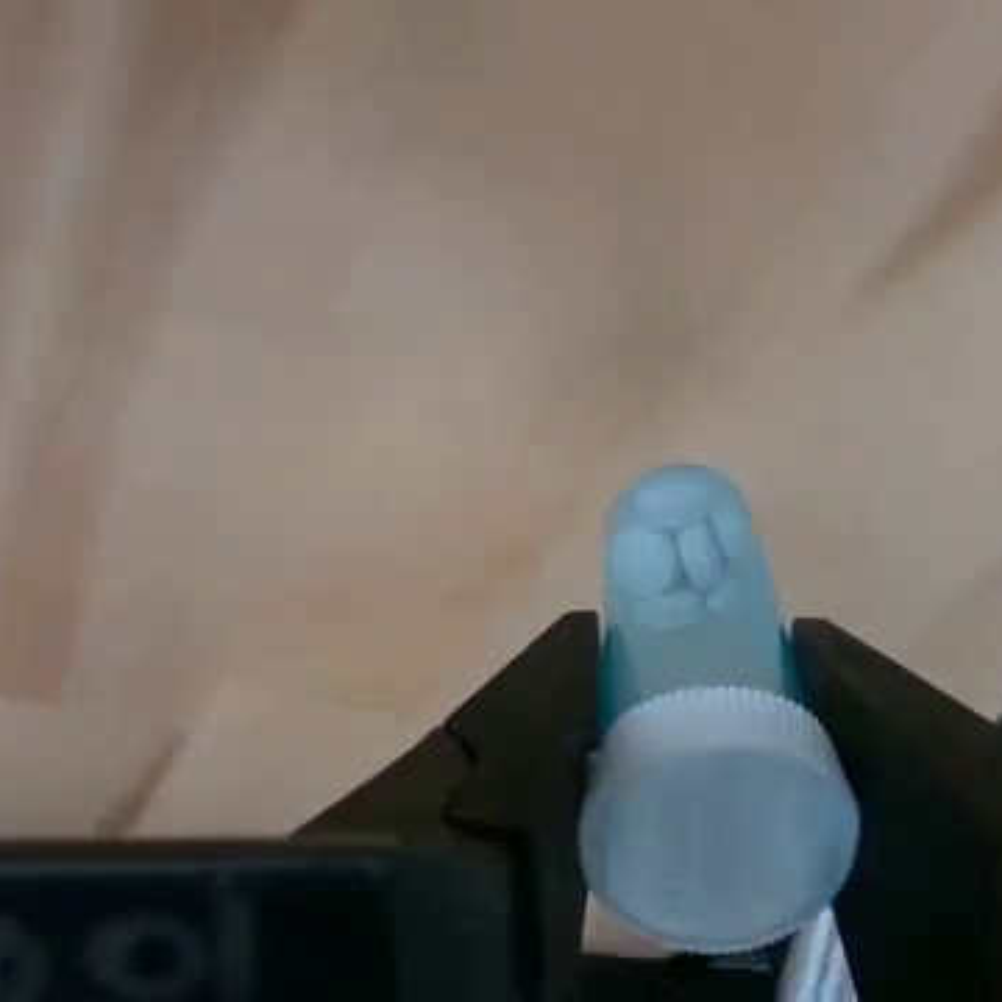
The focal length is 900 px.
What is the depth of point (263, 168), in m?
0.12
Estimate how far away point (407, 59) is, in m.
0.11
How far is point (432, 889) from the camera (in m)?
0.05
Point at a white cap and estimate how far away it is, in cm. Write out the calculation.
Pixel: (719, 811)
Edges: (583, 819), (858, 819)
Apparent span = 858 - 583 = 275 px
Actual span ≈ 2.4 cm
Distance = focal length · actual span / apparent span = 900 · 2.4 / 275 = 7.9 cm
